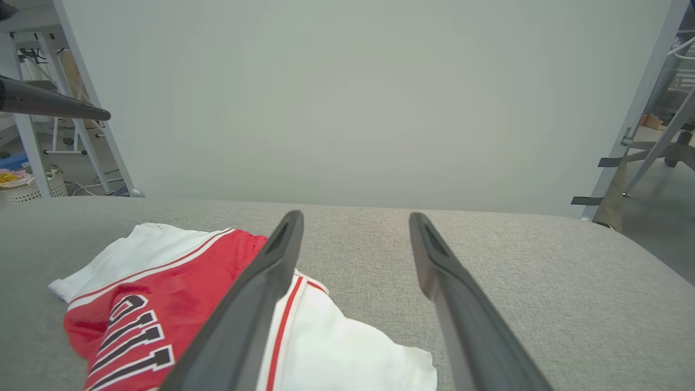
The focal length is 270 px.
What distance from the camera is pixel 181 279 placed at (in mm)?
261

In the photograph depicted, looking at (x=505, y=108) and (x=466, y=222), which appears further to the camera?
(x=505, y=108)

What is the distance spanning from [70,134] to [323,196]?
2.765 m

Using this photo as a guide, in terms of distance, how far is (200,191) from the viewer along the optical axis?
0.731 metres

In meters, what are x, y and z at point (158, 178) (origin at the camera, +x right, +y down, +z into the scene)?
(-0.523, -0.045, 0.733)

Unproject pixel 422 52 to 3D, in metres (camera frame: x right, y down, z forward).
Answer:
(0.142, -0.266, 0.495)

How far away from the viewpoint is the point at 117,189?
1338 mm

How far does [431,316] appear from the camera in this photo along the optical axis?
231mm

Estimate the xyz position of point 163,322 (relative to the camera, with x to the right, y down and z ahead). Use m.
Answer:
(-0.127, 0.089, 0.182)

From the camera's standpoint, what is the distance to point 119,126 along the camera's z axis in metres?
0.670

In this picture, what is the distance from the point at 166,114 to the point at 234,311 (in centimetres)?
73.4

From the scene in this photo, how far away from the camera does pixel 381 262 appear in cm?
29.4

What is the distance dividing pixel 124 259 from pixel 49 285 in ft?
0.211

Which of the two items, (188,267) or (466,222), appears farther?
(466,222)

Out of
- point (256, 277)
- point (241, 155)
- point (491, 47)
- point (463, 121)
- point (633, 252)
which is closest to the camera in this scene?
point (256, 277)

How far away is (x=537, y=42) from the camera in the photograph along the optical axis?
46.0 cm

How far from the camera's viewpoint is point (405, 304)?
0.242m

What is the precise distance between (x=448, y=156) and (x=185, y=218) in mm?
513

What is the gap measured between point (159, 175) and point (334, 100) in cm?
53.8

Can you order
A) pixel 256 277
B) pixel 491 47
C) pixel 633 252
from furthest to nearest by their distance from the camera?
1. pixel 491 47
2. pixel 633 252
3. pixel 256 277

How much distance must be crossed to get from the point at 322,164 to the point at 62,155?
252.7cm

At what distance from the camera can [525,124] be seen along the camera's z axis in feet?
1.738

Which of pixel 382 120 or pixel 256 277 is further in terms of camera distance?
pixel 382 120
